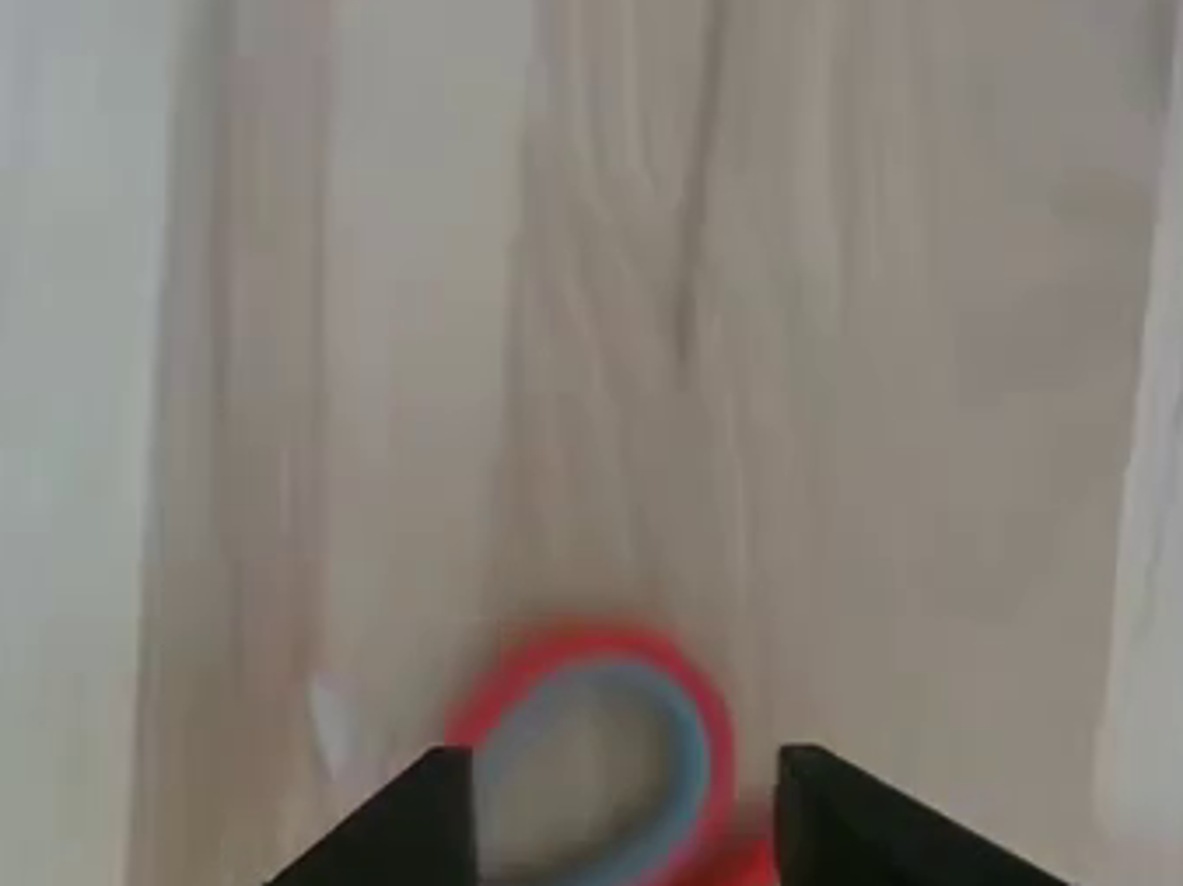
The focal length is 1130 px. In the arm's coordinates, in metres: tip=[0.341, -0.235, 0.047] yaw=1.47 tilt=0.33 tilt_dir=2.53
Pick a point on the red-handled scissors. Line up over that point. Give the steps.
Red-handled scissors: pixel (586, 656)
Going straight down, the gripper lands at: (523, 701)
Gap right in the picture ≈ 0.008 m
Gap up in the picture ≈ 0.006 m
Picture right, in the arm's axes = (cos(yaw), sin(yaw)) = (cos(1.47), sin(1.47)) = (0.101, 0.995)
Picture up, in the arm's axes = (-sin(yaw), cos(yaw)) = (-0.995, 0.101)
Move = gap right × picture right + gap up × picture up = 0.008 × (0.101, 0.995) + 0.006 × (-0.995, 0.101) = (-0.005, 0.009) m
Goal = tip + move = (0.341, -0.235) + (-0.005, 0.009) = (0.336, -0.226) m
Distance to move = √((-0.005)² + 0.009²) = 0.010 m
Lined up already (within 0.02 m)? 0.010 < 0.02, so yes
